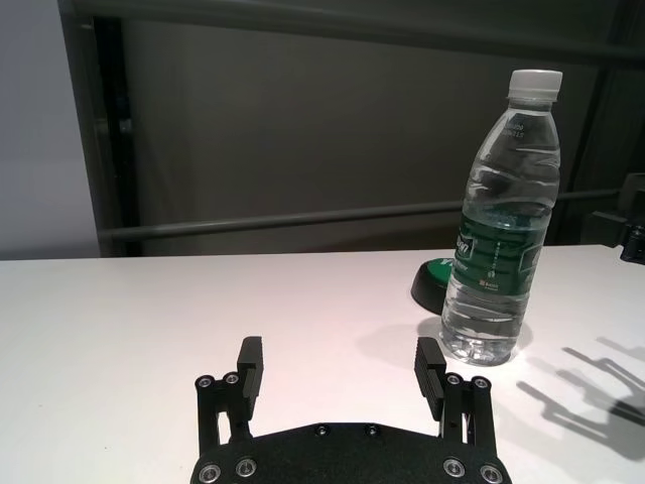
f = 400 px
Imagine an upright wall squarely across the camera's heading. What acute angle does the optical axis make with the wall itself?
68°
